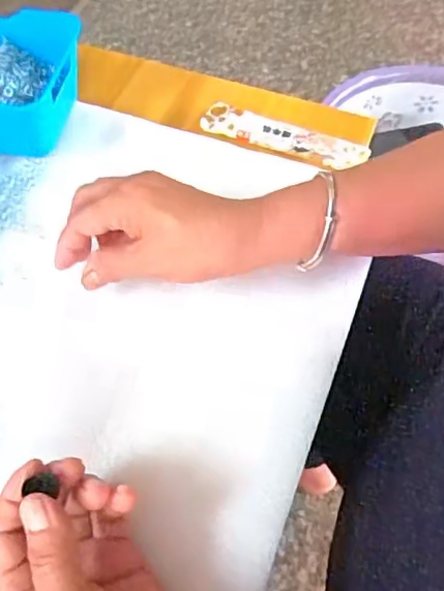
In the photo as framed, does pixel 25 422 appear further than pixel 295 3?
No

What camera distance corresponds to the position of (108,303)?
39.3 cm

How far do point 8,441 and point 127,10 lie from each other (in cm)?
105.9

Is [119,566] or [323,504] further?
[323,504]

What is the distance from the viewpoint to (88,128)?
458 mm

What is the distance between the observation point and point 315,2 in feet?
4.11

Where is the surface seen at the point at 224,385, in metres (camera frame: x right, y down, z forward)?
(0.001, 0.058, 0.376)

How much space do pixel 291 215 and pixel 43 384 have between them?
0.618ft

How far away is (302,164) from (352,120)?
78 millimetres

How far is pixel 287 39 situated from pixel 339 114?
81.1 centimetres

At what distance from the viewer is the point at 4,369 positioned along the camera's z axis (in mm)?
369

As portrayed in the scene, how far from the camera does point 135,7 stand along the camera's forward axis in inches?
45.67

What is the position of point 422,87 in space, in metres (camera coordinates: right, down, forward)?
(0.269, -0.282, 0.792)

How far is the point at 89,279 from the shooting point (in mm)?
373

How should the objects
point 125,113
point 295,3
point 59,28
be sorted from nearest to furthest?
point 59,28, point 125,113, point 295,3

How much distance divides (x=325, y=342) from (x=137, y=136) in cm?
22.5

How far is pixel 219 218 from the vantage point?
33.5 centimetres

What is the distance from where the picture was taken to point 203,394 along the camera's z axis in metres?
0.37

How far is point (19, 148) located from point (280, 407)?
28.2cm

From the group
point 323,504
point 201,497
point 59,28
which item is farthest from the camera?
point 323,504

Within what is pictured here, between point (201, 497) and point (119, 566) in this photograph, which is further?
point (201, 497)

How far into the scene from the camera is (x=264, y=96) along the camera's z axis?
0.50 metres

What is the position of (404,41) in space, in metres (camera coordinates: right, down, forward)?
(0.385, -0.541, 1.241)
